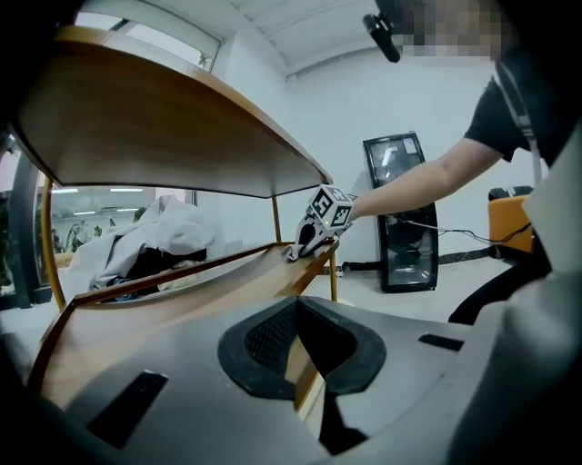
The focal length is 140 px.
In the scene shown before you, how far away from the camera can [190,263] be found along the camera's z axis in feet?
1.382

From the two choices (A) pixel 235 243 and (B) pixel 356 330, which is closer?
(B) pixel 356 330

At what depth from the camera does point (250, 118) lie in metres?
0.117

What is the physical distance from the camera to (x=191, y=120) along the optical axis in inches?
3.79

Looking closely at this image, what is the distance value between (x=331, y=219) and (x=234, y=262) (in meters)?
0.321

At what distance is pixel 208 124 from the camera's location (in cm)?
11.1

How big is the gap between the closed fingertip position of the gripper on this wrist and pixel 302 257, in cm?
26.0

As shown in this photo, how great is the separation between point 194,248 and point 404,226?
3.700 ft

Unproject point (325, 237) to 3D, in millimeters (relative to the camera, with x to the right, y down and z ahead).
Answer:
(78, 16, 333)

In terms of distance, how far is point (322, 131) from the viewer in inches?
48.12

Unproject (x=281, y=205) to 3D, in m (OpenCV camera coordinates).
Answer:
(-0.110, -0.236, 1.248)

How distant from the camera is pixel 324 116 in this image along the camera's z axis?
1.194 metres

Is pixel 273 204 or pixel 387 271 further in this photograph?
pixel 387 271

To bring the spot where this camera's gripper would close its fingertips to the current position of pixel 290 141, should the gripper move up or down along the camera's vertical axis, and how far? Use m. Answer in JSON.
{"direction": "up", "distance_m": 0.189}

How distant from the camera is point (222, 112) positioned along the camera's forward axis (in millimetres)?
99

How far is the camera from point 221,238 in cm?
54.0

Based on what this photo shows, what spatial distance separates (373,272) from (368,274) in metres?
0.073

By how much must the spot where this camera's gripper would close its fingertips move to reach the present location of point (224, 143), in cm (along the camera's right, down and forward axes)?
(-10.2, -17.3, 4.7)

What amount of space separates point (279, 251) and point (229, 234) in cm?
25.6

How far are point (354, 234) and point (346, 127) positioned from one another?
42.59 inches

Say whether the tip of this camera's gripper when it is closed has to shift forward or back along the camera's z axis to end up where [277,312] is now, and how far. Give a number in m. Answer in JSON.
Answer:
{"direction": "back", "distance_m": 0.029}

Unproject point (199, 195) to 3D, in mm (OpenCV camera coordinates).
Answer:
(-498, -189, 634)

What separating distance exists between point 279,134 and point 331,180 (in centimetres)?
31.6

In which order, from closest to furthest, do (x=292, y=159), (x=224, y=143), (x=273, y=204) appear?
(x=224, y=143) → (x=292, y=159) → (x=273, y=204)

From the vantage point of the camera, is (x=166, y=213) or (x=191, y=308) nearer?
(x=191, y=308)

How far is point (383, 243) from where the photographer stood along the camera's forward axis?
80.5cm

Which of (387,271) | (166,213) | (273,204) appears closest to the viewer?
(166,213)
